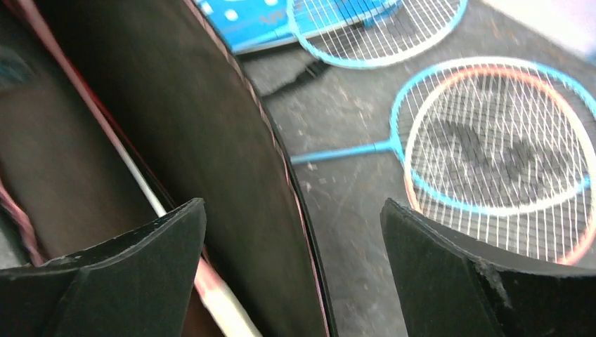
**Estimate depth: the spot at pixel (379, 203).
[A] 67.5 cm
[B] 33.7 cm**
[B]

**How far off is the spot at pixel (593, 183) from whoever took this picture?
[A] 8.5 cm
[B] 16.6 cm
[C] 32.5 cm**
[C]

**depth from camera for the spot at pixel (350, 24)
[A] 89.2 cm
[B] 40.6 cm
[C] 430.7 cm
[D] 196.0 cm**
[B]

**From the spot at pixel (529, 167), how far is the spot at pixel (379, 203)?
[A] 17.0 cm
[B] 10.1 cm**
[A]

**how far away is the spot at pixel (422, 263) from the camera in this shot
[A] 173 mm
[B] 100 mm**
[B]

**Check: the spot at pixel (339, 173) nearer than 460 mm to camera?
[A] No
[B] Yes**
[B]

